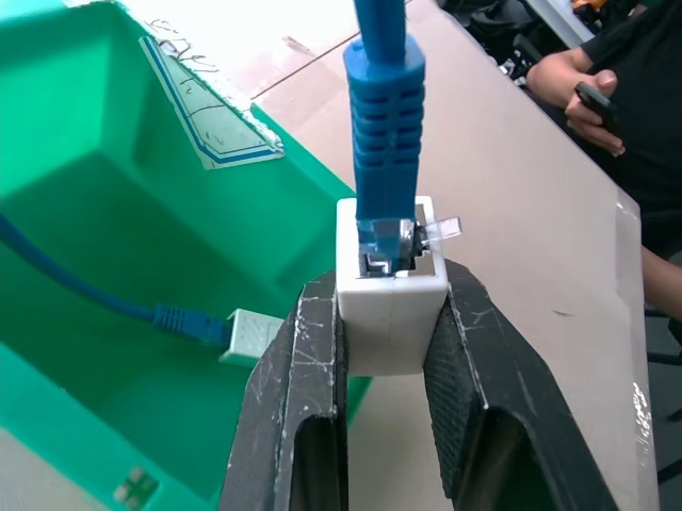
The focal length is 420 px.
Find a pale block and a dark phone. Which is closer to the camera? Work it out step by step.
Pale block: at (239, 336), depth ≈ 18.1 cm
Dark phone: at (591, 96), depth ≈ 65.9 cm
Compare the depths: 18.1 < 65.9
Closer: pale block
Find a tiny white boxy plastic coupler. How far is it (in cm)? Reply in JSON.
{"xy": [388, 303], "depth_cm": 7.2}
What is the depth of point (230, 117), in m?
0.180
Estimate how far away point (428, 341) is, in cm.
7.9
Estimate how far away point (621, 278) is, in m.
0.415
